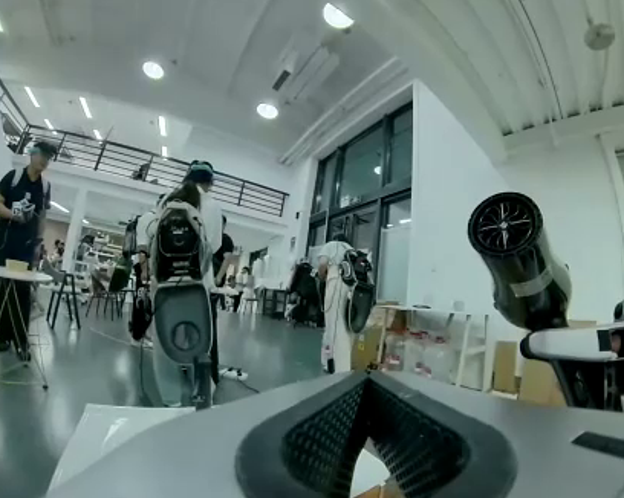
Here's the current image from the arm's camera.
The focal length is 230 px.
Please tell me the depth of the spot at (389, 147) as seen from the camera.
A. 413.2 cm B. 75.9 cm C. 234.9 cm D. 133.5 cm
A
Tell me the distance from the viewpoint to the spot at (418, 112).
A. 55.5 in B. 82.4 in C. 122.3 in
C
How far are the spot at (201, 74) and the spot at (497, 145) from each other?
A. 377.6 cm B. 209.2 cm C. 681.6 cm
C
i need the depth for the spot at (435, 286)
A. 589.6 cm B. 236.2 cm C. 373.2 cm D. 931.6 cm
B
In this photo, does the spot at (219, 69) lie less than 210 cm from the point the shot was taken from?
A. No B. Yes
A
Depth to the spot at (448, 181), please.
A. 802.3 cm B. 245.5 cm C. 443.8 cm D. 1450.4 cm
B
